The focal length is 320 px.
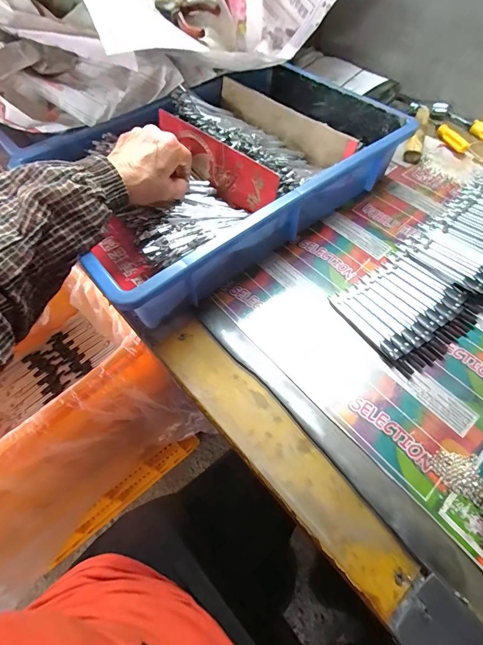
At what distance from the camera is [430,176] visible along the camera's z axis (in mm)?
470

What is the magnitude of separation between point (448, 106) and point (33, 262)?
0.654 metres

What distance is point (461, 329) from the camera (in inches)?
13.04

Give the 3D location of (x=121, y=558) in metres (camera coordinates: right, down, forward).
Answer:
(-0.133, 0.263, 0.355)

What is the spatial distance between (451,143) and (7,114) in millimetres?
628

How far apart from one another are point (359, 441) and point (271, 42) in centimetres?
52.8

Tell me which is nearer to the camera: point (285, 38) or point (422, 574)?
point (422, 574)

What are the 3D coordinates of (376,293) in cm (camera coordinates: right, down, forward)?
(15.1, -3.2, 35.9)

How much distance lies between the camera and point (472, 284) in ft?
1.113

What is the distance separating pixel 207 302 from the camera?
0.364m

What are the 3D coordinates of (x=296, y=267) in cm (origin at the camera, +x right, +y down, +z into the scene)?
(6.7, -6.7, 39.1)

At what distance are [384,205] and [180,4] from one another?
45.0 cm

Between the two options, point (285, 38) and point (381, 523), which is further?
point (285, 38)

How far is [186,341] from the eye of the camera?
34.3 centimetres

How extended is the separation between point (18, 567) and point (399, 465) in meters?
0.555

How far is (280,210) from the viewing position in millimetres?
338

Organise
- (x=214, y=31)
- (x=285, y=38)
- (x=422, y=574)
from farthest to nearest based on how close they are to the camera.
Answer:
(x=214, y=31)
(x=285, y=38)
(x=422, y=574)

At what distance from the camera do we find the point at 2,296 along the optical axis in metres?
0.263

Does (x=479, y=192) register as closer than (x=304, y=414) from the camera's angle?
No

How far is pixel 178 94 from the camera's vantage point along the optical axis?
460mm

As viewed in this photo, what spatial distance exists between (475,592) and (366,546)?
0.250 feet

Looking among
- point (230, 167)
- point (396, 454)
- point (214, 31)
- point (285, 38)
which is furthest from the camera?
point (214, 31)

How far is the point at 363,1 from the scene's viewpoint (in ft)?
1.826
